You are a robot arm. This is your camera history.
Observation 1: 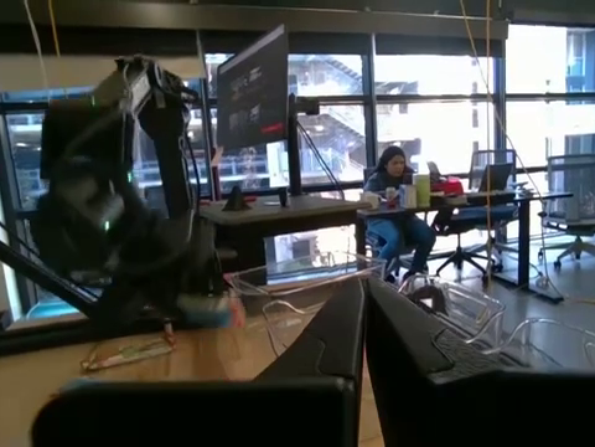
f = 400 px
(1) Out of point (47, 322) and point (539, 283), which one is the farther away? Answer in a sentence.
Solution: Point (539, 283) is deeper.
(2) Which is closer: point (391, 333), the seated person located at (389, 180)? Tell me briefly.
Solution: Point (391, 333).
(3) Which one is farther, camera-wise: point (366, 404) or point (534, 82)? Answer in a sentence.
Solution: It would be point (534, 82).
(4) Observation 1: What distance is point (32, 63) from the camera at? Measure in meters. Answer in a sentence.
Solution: It's roughly 3.12 metres from the lens.
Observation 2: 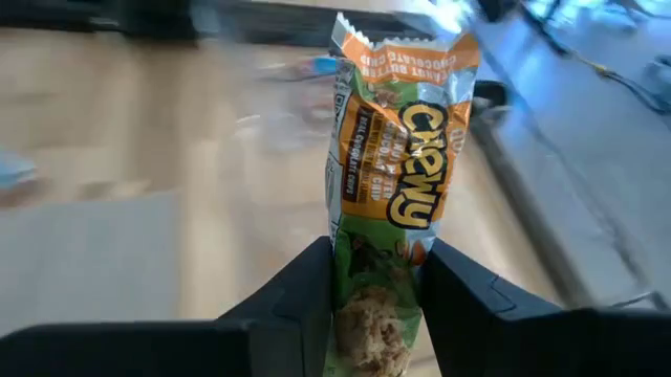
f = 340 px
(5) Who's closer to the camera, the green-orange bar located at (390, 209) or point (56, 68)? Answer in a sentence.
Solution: The nearer one is the green-orange bar located at (390, 209).
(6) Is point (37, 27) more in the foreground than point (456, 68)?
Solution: No.
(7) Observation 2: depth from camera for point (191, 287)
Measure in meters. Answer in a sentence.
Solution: The camera is 0.26 metres from point (191, 287).
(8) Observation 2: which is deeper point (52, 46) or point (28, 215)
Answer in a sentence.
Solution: Point (52, 46) is further.
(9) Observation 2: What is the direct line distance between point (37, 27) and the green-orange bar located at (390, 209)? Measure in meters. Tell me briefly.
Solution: Around 0.52 metres, point to point.
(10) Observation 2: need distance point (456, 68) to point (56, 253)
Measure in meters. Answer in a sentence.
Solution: It comes to 0.31 metres.
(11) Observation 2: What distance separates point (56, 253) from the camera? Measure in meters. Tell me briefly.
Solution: 0.25 metres, roughly.
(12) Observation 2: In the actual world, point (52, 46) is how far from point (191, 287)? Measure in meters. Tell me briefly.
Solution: Looks like 0.34 metres.
